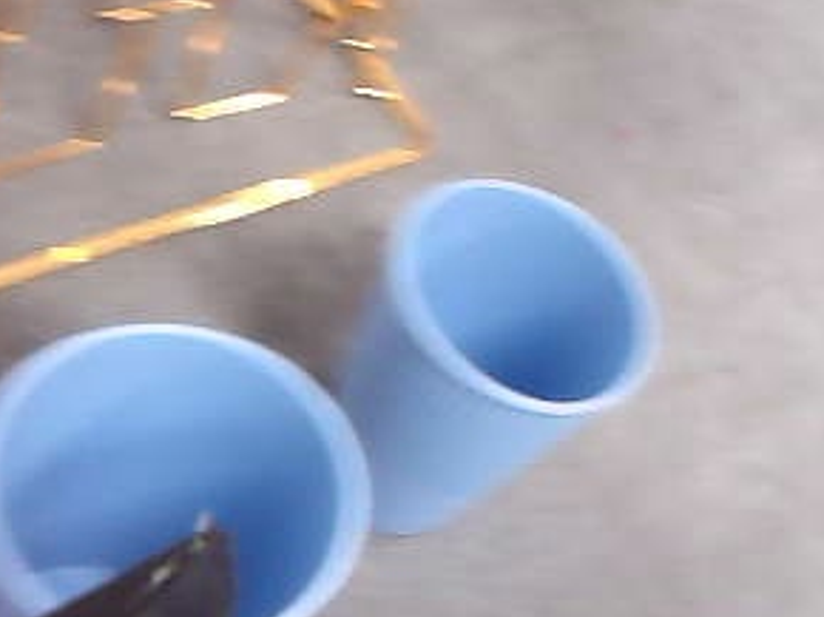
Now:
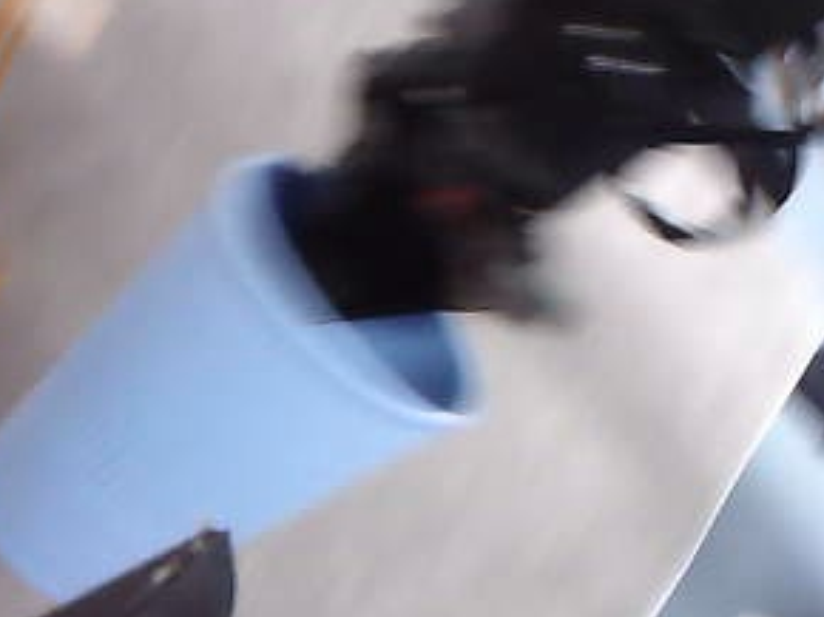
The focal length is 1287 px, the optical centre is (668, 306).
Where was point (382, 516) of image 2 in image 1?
[742, 379]
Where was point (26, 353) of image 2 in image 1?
hidden
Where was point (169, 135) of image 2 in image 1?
[565, 24]
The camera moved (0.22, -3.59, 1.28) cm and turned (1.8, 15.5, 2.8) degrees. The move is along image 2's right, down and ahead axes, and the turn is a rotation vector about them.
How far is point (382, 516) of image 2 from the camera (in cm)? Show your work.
Same point in image 1: (742, 379)
Lens distortion: small
Without the rotation = (742, 379) rotated by (-1.8, -15.5, -2.8) degrees = (394, 427)
Shift in y = 427 − 516 = -89 px
Pixels from centre = 427 − 306 = 121 px
Depth = (focal length × move down − pixels from centre × move ahead) / shift = (1287 × (-3.59) − 121 × 1.28) / (-89) = (-4620.33 − 154.88) / (-89) = -4775.21 / (-89) = 53.7 cm
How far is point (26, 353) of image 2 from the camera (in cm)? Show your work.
Same point in image 1: hidden, so can't triangulate
Depth by eye ≈ 47.9 cm
